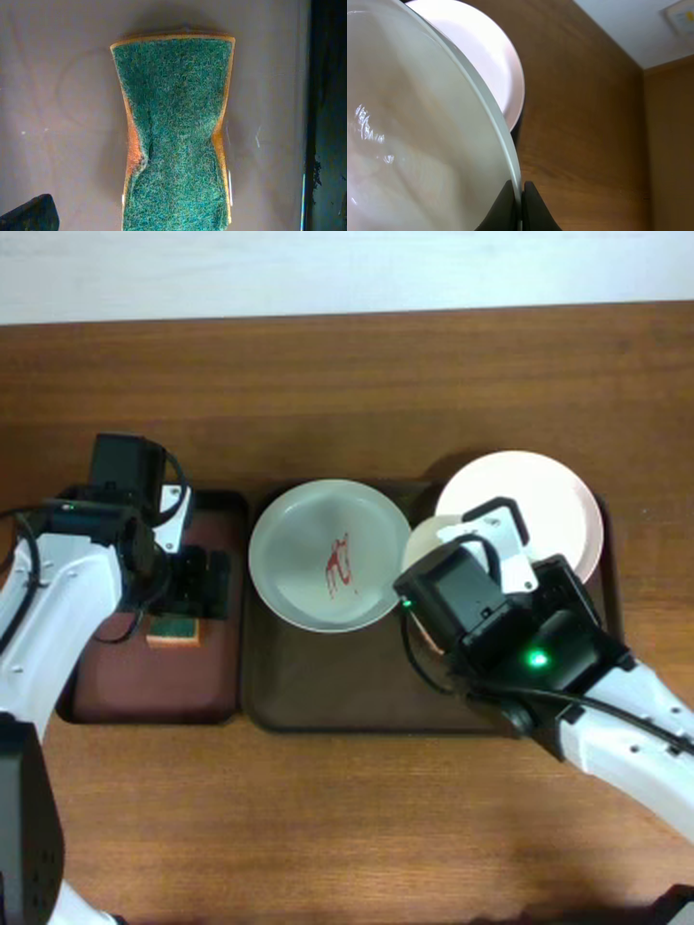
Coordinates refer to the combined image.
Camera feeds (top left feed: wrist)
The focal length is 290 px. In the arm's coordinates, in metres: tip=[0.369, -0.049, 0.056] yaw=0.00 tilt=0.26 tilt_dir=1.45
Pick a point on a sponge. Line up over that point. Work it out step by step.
Sponge: at (174, 138)
Where the gripper would land: (196, 166)
Offset right in the picture ≈ -0.010 m
Offset up in the picture ≈ 0.013 m
Picture right, in the arm's axes = (cos(yaw), sin(yaw)) = (cos(0.00), sin(0.00)) = (1.000, 0.000)
Picture up, in the arm's axes = (-sin(yaw), cos(yaw)) = (0.000, 1.000)
Move = offset right × picture right + offset up × picture up = -0.010 × (1.000, 0.000) + 0.013 × (0.000, 1.000) = (-0.010, 0.013) m
New position = tip + move = (0.369, -0.049) + (-0.010, 0.013) = (0.359, -0.036) m
Distance to move = √((-0.010)² + 0.013²) = 0.016 m
Lined up to begin with (within 0.02 m)? 0.016 < 0.02, so yes
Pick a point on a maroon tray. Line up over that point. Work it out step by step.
Maroon tray: at (32, 80)
Where the gripper would land: (196, 166)
Offset right in the picture ≈ -0.082 m
Offset up in the picture ≈ 0.036 m
Picture right, in the arm's axes = (cos(yaw), sin(yaw)) = (cos(0.00), sin(0.00)) = (1.000, 0.000)
Picture up, in the arm's axes = (-sin(yaw), cos(yaw)) = (0.000, 1.000)
Move = offset right × picture right + offset up × picture up = -0.082 × (1.000, 0.000) + 0.036 × (0.000, 1.000) = (-0.082, 0.036) m
New position = tip + move = (0.369, -0.049) + (-0.082, 0.036) = (0.287, -0.013) m
Distance to move = √((-0.082)² + 0.036²) = 0.090 m
Lined up to begin with (within 0.02 m)? 0.090 ≥ 0.02, so no
